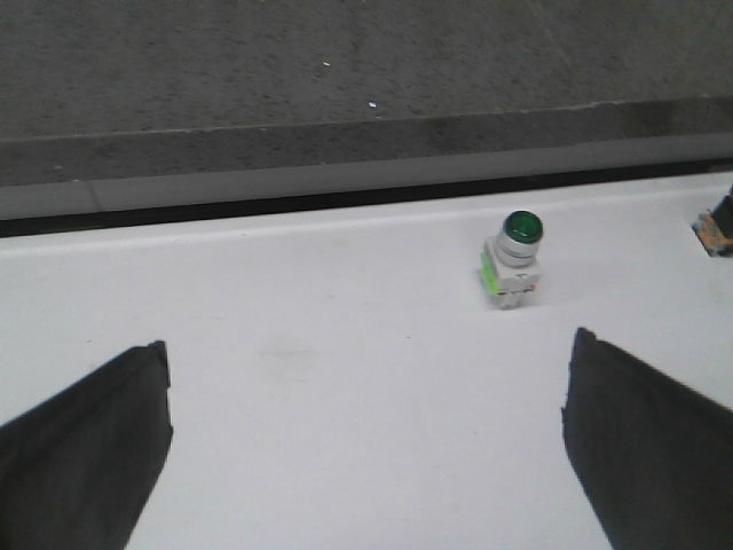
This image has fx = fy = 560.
> Quick one: depth of the point at (633,75)?
The point at (633,75) has a depth from the camera of 448mm.
> Depth to the point at (274,380), please.
The point at (274,380) appears at a camera distance of 370mm.
> Is the distance from the camera to the point at (340,495) greater than the distance to the point at (583,433)? True or false?
true
> Compared to the point at (692,460), how much farther from the lens is the point at (501,328)?
Compared with the point at (692,460), the point at (501,328) is farther from the lens by 338mm.
> What's the 3D distance the point at (692,460) to the point at (501,328)?
From the point at (692,460) to the point at (501,328) it is 344mm.
> What is the true 3D distance from the point at (274,380) to the point at (583,433)?
The distance from the point at (274,380) to the point at (583,433) is 298mm.
